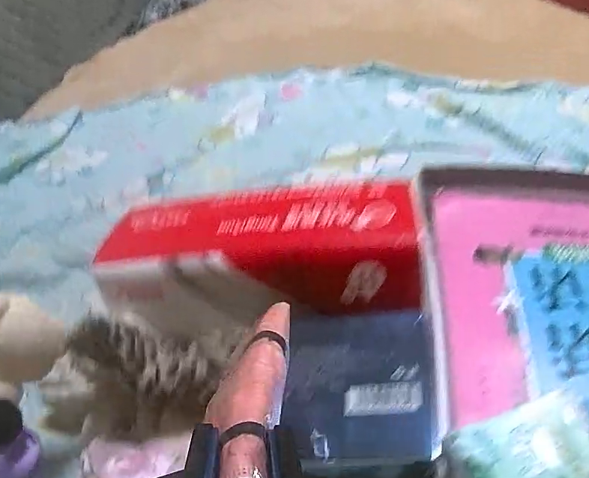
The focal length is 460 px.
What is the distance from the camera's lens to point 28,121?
762 millimetres

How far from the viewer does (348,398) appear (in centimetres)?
17.9

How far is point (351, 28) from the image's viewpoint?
80.0 centimetres

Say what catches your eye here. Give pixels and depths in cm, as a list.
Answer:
- red box (279, 248): 21.9 cm
- thin pink packet (256, 375): 13.1 cm
- tray (474, 305): 27.3 cm

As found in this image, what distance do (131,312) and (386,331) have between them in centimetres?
13.9

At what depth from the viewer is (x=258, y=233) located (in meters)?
0.230

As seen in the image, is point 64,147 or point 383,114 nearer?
point 383,114

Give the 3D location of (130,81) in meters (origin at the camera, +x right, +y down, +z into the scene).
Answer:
(-0.291, -0.300, 0.782)

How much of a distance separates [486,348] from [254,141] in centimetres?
34.5

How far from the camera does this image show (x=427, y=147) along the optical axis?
441 mm

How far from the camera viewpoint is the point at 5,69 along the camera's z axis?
82.1cm

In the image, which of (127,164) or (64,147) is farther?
(64,147)

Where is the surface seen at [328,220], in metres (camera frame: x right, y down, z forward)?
(0.017, -0.009, 0.228)

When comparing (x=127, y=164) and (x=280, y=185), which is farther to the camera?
(x=127, y=164)

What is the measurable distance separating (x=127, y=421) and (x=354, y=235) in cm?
13.8

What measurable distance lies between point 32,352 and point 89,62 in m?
1.044

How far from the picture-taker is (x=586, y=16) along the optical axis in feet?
2.702

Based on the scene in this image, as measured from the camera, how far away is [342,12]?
91.0cm
